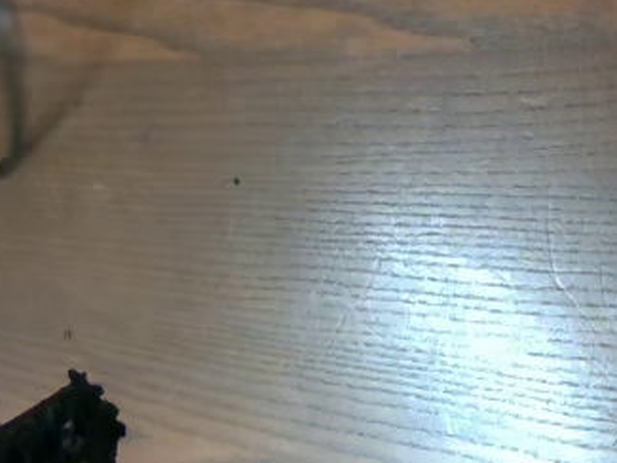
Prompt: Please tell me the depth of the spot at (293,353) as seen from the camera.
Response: The spot at (293,353) appears at a camera distance of 26.5 centimeters.

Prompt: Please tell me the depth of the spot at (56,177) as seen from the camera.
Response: The spot at (56,177) appears at a camera distance of 28.4 centimeters.

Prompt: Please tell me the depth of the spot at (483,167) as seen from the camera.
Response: The spot at (483,167) appears at a camera distance of 20.1 centimeters.

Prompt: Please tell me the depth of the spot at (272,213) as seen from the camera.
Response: The spot at (272,213) appears at a camera distance of 24.3 centimeters.

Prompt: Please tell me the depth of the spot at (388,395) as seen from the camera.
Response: The spot at (388,395) appears at a camera distance of 25.2 centimeters.

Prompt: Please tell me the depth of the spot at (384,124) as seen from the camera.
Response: The spot at (384,124) appears at a camera distance of 21.0 centimeters.

